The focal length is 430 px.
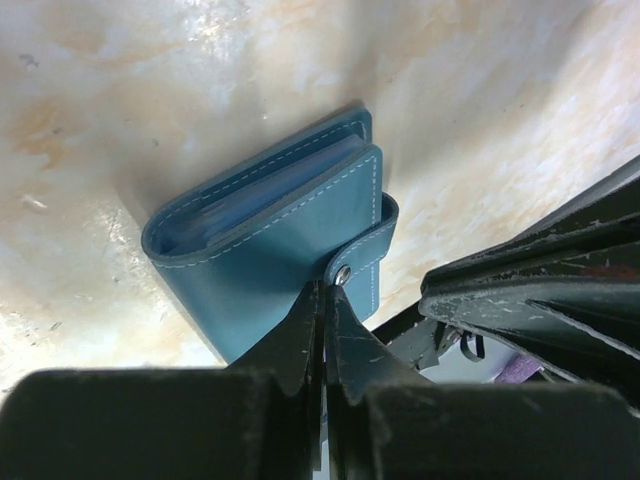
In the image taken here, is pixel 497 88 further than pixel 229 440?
Yes

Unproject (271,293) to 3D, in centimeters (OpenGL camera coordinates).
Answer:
(-1.6, -1.7, -13.9)

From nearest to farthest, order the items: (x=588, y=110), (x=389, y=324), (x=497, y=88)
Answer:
(x=497, y=88) → (x=588, y=110) → (x=389, y=324)

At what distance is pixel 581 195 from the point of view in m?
0.357

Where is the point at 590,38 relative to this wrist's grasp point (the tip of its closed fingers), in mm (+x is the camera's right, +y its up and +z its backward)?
(120, 109, -41)

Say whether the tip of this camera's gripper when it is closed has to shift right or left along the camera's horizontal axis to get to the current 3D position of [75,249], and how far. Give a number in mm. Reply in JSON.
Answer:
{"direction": "left", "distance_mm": 65}

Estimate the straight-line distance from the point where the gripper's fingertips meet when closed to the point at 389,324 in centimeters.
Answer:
16.9

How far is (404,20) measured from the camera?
123 mm

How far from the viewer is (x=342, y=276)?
154 mm

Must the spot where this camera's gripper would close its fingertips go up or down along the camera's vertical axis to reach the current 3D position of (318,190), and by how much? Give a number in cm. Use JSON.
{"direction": "up", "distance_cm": 3.3}

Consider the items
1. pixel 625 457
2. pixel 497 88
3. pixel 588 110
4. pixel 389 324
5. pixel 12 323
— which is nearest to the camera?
pixel 625 457

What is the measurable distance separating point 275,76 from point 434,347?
1.046ft

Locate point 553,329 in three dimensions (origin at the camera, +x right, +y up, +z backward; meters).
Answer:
(0.075, -0.029, -0.137)

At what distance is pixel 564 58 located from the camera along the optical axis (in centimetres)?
19.0

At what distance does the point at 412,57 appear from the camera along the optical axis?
0.135 meters

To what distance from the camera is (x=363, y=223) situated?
0.147m

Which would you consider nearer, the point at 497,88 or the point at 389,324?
the point at 497,88

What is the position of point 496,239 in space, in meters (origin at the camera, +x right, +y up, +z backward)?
(0.126, 0.000, -0.306)

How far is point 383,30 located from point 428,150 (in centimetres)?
6.5

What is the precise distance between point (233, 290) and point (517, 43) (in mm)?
139

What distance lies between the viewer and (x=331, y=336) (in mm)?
97

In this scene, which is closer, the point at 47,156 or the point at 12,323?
the point at 47,156

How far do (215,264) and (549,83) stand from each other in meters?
0.176

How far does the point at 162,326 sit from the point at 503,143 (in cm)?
17.6

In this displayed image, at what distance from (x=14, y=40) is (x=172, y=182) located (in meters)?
0.046

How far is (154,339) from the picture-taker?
0.515 feet

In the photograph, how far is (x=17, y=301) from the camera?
4.41 inches
